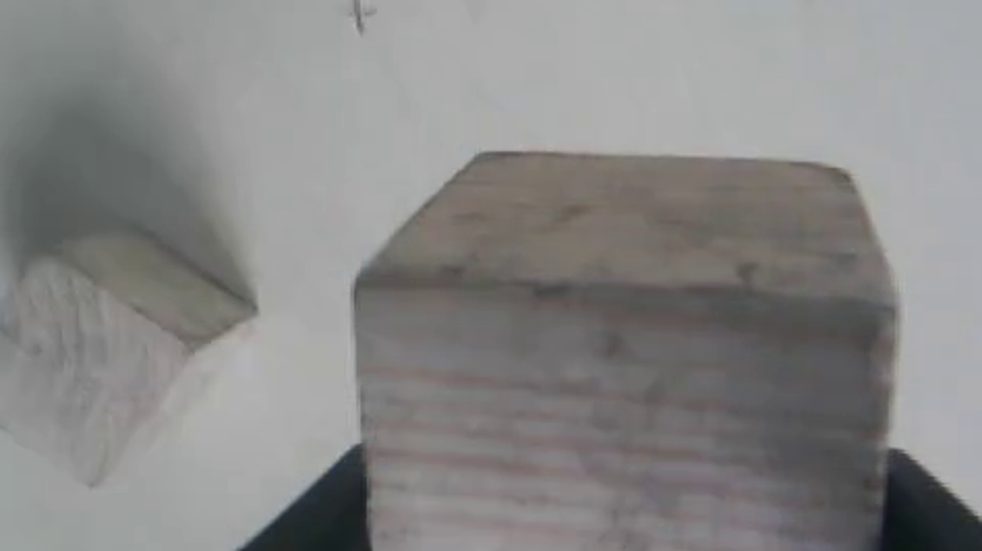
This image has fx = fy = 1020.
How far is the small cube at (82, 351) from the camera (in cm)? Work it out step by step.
True size ≈ 5.7 cm
Edge pixels: (8, 434), (175, 249)
Size in pixels = √((175 - 8)² + (434 - 249)²) = 249 px
Depth = focal length · true size / size in pixels = 1020 · 5.7 / 249 = 23.3 cm
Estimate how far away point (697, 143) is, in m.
0.251
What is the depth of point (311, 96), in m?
0.249
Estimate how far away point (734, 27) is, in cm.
24.7
